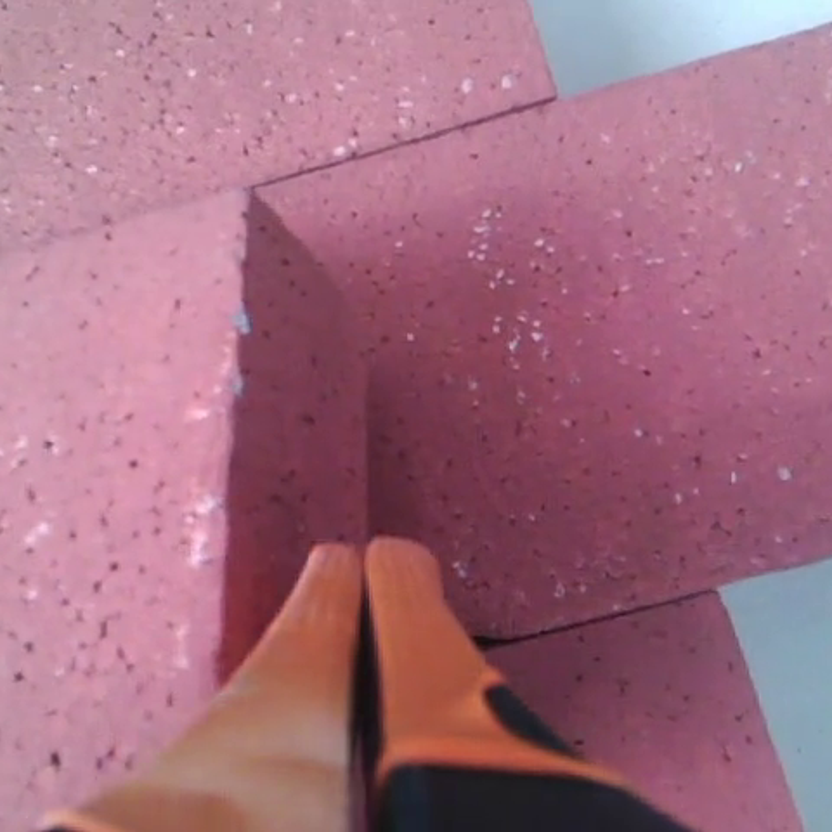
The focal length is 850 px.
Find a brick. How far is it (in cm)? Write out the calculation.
Position in the image: (642, 299)
Edge pixels: (594, 94), (729, 580)
Apparent span = √((729 − 594)² + (580 − 94)²) = 504 px
Physical span ≈ 11.7 cm
Depth = focal length × physical span ÷ apparent span = 850 × 11.7 ÷ 504 = 19.7 cm
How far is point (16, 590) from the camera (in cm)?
12.7
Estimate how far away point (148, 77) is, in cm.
21.8
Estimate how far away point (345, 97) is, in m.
0.213
